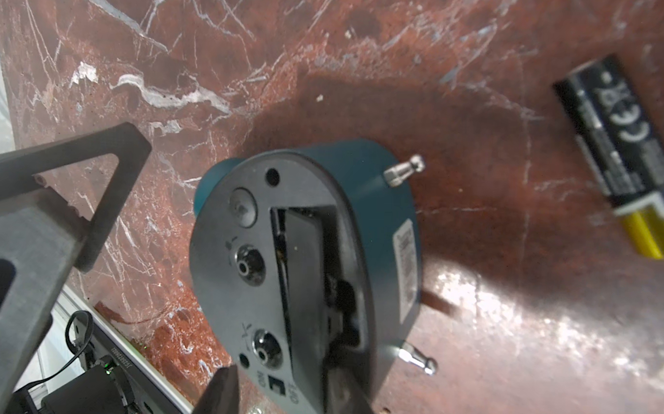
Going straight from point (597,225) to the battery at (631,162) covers 0.9 in.
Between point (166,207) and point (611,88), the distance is 8.9 in.
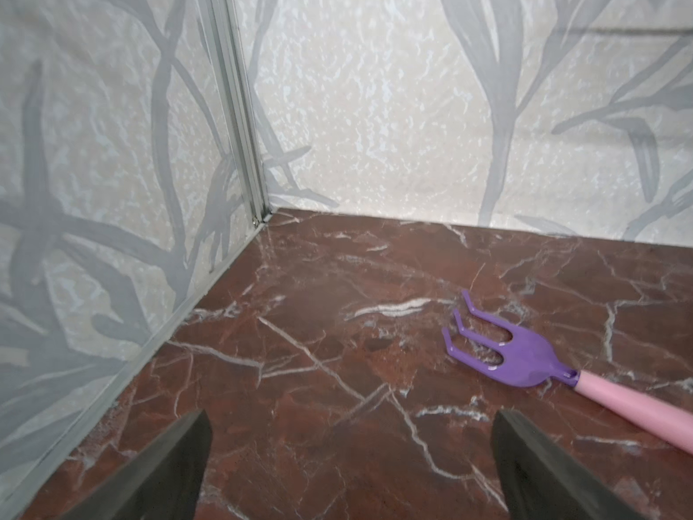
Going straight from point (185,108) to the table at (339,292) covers 11.5 in.
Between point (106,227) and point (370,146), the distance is 13.6 in.
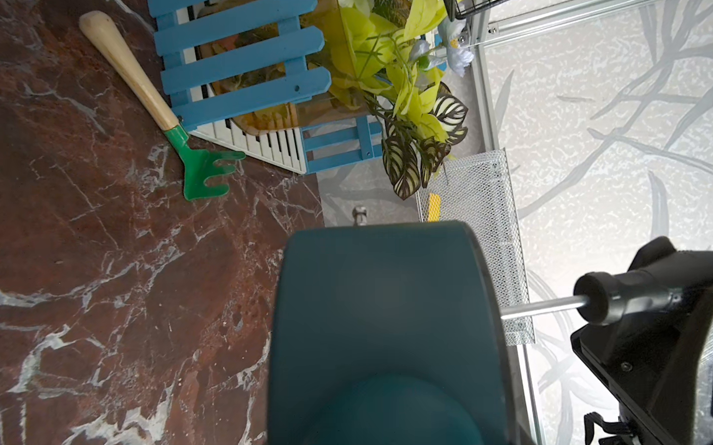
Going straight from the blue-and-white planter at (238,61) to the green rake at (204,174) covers 4.5 in.
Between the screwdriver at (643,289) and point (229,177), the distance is 16.8 in.
